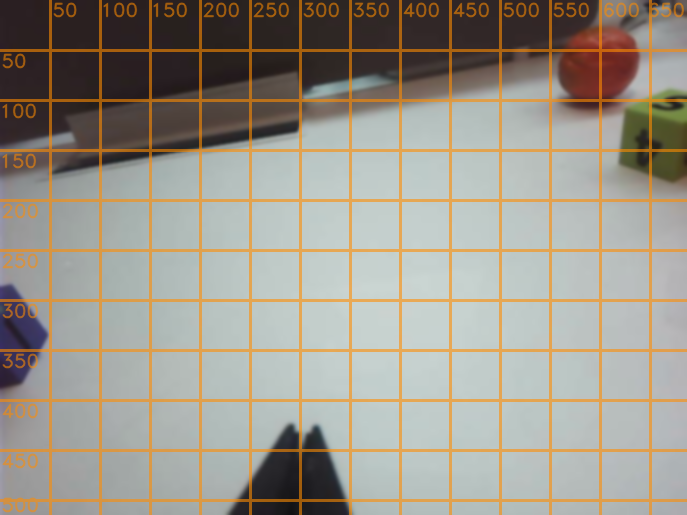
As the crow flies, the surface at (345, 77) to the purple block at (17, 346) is 55.7 cm.
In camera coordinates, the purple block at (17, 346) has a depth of 34.1 cm.
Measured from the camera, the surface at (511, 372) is 26.4 cm away.
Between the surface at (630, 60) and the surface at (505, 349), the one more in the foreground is the surface at (505, 349).
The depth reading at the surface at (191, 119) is 73.7 cm.
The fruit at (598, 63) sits 49.4 cm from the camera.
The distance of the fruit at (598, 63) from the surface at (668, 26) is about 33.9 cm.
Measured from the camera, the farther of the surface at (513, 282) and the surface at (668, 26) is the surface at (668, 26).
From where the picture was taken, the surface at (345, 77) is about 73.0 cm away.
